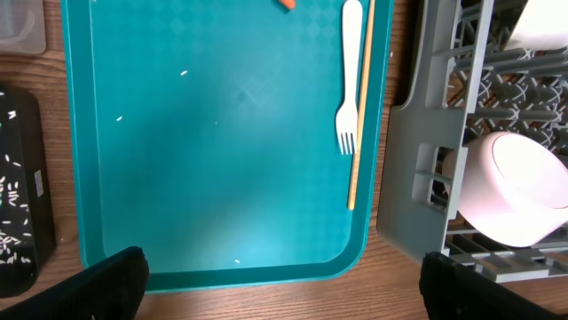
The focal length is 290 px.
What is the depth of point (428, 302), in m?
0.092
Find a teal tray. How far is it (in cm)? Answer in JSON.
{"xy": [211, 168], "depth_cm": 30.1}
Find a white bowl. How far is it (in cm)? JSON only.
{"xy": [513, 199], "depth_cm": 25.3}
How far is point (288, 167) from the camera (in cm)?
31.9
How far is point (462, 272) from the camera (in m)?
0.076
